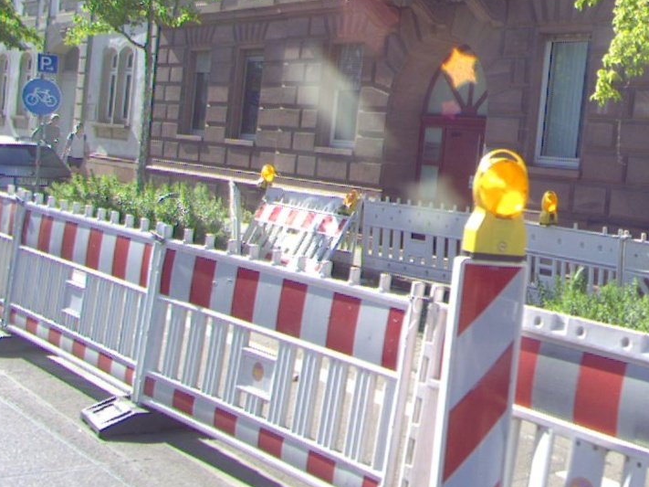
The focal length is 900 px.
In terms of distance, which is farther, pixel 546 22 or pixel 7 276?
pixel 546 22

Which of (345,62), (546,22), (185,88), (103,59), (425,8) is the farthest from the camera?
(103,59)

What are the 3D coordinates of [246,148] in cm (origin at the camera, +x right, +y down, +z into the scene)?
(-156, -196, 2010)

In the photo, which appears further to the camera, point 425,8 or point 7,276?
point 425,8

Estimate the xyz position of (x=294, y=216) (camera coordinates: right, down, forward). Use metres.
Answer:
(-0.39, -0.40, 13.62)

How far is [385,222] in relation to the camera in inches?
482

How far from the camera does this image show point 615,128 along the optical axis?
38.2ft

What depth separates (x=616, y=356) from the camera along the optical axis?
646 centimetres

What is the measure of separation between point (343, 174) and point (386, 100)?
1.72m

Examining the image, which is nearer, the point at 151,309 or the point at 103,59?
the point at 151,309

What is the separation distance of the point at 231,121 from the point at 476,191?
7.49 meters

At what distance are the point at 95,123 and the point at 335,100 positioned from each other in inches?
461

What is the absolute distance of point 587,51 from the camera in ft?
42.0

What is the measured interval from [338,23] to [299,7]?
4.09 feet

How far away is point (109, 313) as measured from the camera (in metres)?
6.05

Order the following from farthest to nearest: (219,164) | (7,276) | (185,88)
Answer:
1. (185,88)
2. (219,164)
3. (7,276)

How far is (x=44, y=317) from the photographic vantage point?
6783 mm

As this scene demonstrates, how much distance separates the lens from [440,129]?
15.8 meters

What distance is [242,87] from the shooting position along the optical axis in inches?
814

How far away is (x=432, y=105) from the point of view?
16.1 m

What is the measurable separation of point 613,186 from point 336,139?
7.06 m

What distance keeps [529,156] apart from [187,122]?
11385 millimetres

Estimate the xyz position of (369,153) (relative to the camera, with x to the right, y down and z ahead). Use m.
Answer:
(0.82, -1.53, 16.27)
